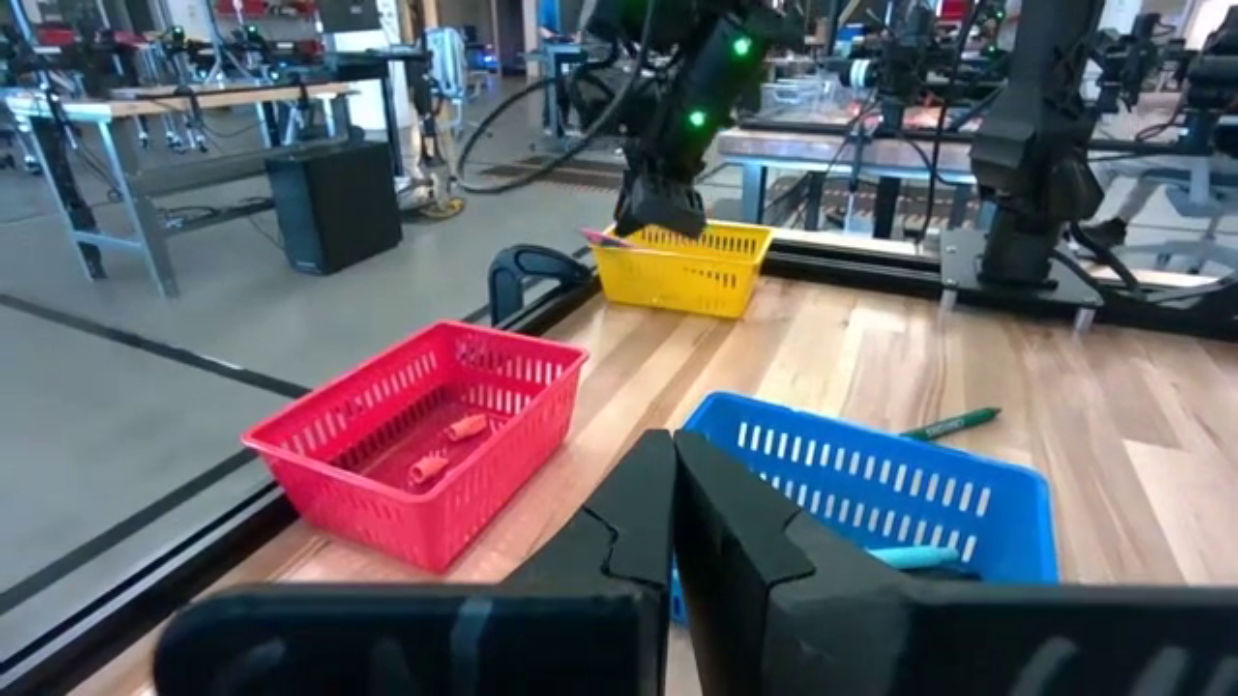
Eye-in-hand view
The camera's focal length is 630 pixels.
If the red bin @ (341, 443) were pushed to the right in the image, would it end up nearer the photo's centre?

Yes.

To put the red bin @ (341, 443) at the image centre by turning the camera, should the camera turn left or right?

Left.

